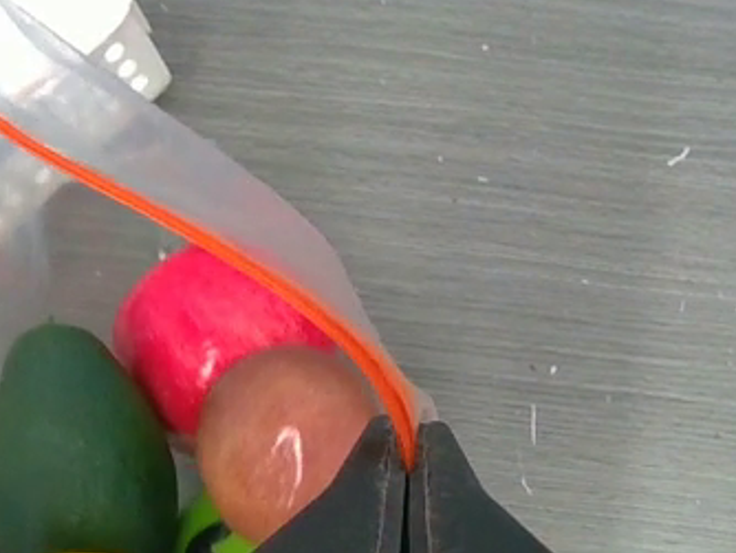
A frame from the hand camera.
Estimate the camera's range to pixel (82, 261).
It's about 40.3 cm away.
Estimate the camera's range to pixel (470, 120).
It's about 40.0 cm away.
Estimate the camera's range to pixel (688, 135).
It's about 38.8 cm away.
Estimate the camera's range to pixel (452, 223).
It's about 39.0 cm away.
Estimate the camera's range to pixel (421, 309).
It's about 38.2 cm away.
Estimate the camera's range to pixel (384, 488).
It's about 10.8 cm away.
